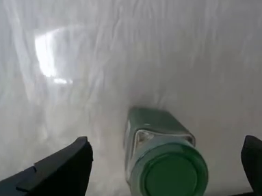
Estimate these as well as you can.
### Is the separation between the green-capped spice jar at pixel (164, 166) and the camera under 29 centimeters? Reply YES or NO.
YES

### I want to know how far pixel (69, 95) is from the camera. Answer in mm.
219

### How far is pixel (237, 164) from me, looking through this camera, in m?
0.25

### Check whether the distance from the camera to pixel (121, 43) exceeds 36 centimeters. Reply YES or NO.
NO

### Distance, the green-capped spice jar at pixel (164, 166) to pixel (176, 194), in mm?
23

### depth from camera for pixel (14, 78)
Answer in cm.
21

